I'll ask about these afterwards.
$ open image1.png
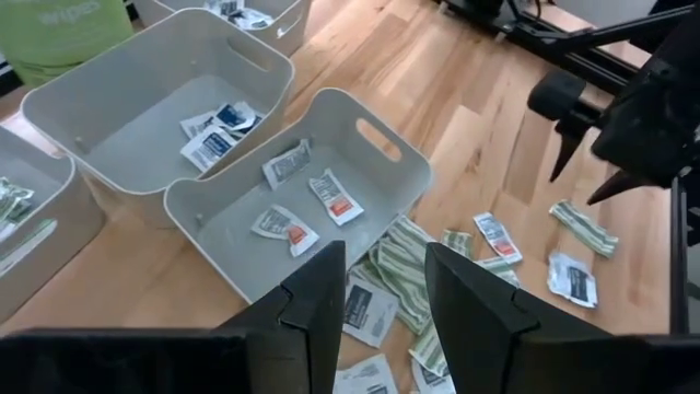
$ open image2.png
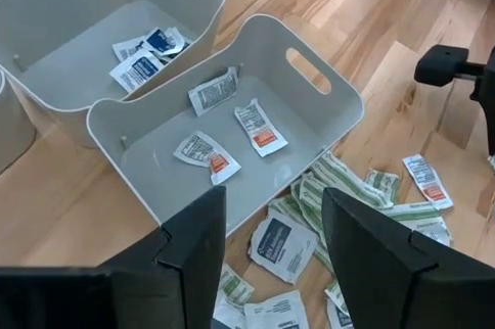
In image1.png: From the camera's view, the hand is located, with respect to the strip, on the left.
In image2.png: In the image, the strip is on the right.
